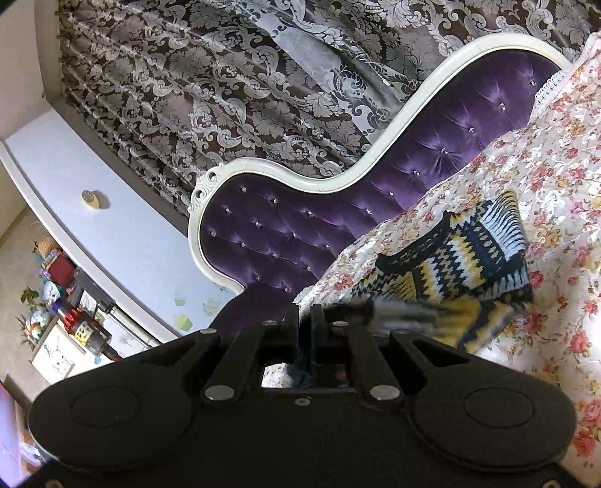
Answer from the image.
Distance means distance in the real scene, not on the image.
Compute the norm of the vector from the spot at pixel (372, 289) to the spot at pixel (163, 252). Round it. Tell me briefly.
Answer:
About 33 inches, straight-line.
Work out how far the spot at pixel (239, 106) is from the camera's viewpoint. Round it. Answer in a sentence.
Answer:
I'd say 28 inches.
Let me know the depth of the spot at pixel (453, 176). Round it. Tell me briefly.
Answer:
21 inches or so.
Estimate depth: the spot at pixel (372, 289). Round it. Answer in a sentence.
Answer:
It's 20 inches away.
